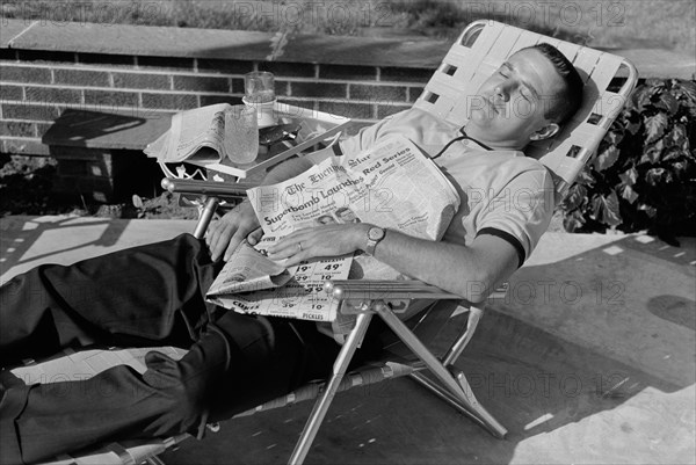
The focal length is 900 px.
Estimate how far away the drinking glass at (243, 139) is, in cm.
345.7
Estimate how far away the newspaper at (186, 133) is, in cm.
351.8
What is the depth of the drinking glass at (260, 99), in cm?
380.3
